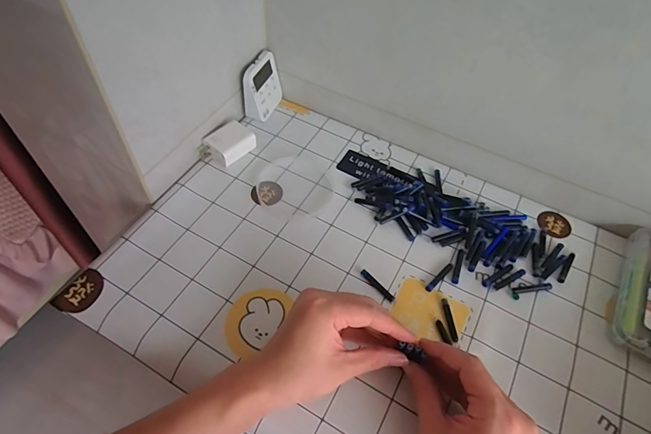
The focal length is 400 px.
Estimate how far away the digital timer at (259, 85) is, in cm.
58.9
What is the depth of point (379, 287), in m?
0.443
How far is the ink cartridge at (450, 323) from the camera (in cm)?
42.4
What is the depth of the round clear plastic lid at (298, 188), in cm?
52.9
